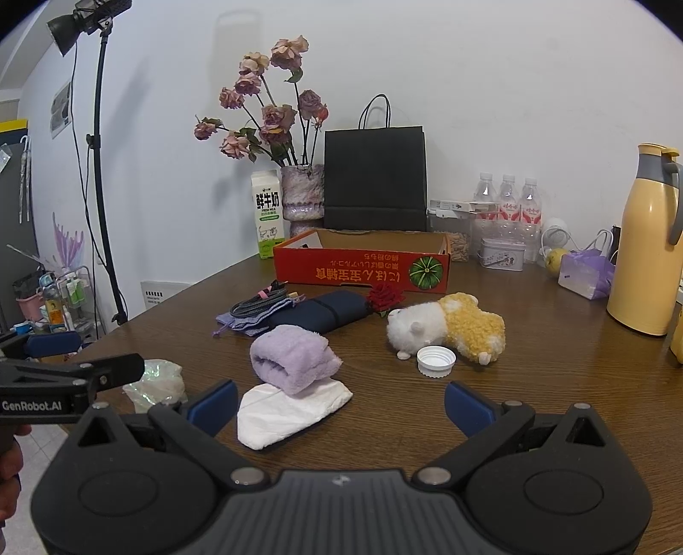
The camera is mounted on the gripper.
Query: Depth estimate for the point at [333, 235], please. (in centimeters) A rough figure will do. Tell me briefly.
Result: About 78 cm from the camera.
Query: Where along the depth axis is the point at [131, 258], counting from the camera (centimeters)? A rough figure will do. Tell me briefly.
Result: Somewhere near 124 cm.
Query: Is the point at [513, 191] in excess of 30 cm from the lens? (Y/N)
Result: Y.
